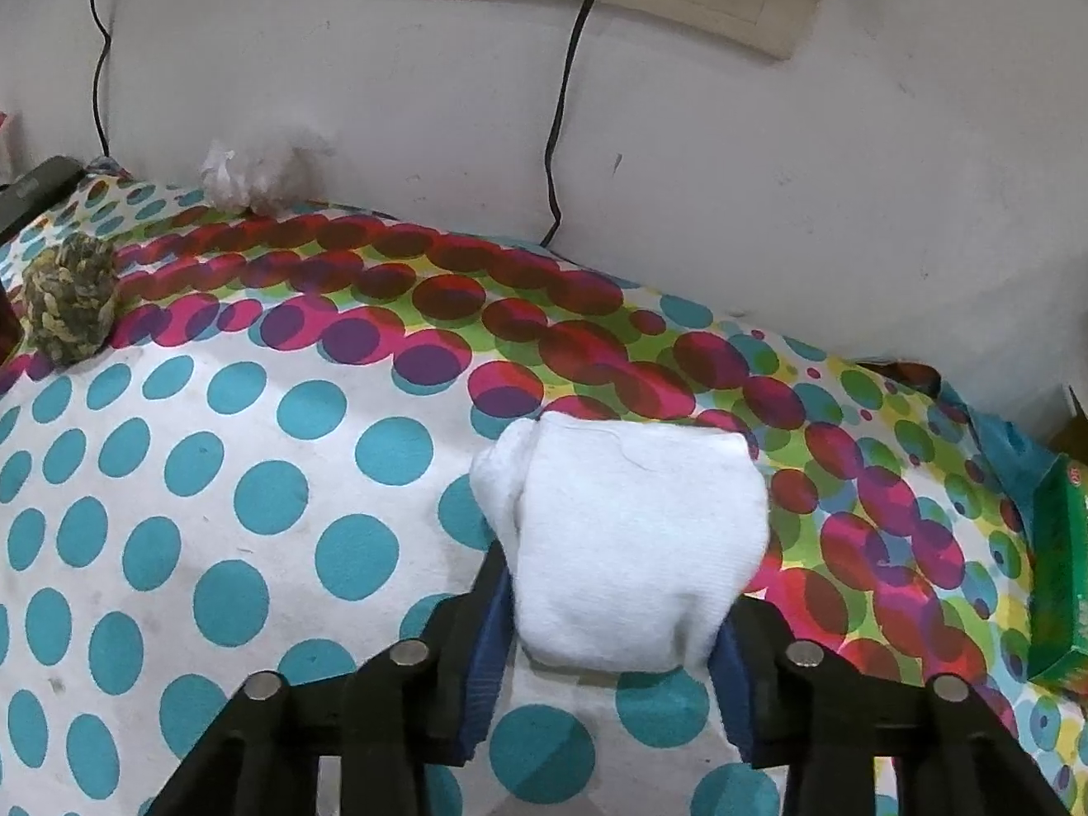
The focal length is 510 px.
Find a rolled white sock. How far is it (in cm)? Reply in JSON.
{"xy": [632, 527], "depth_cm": 9.4}
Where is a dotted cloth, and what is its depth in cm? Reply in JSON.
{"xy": [195, 527], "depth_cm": 10.9}
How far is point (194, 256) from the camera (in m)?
0.181
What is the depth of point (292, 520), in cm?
12.0
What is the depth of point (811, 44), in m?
0.136
